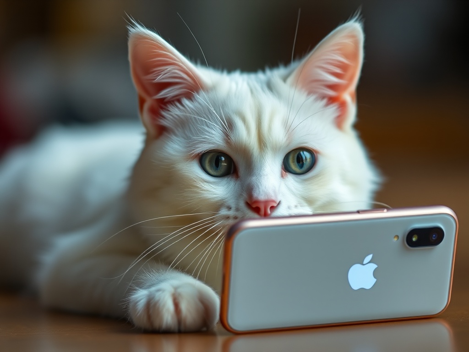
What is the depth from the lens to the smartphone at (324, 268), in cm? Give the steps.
Edge pixels: (222, 278), (454, 259)
Real span across the view ≈ 13.1 cm
Span in the image = √((454 − 222)² + (278 − 259)²) = 233 px
Focal length ≈ 1020 px
Distance from the camera = focal length × real span / span in the image = 1020 × 13.1 / 233 = 57.3 cm
